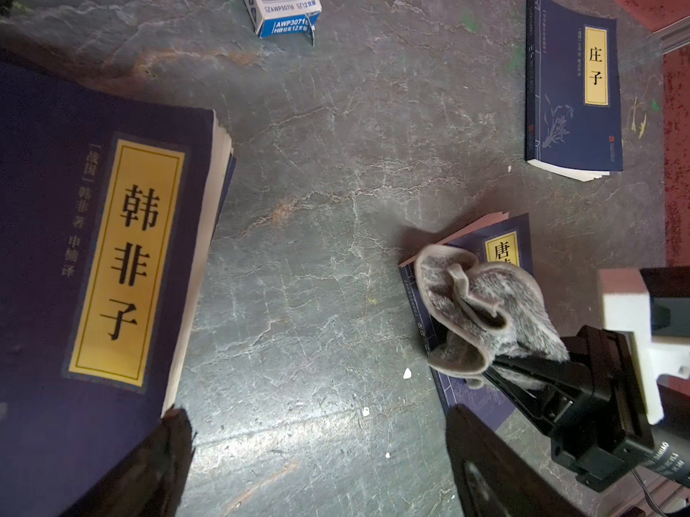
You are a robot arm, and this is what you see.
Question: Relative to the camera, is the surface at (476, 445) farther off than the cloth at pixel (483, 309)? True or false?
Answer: False.

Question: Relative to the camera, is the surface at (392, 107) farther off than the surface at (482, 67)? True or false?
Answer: False.

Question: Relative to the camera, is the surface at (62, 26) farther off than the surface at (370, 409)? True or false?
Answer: False.

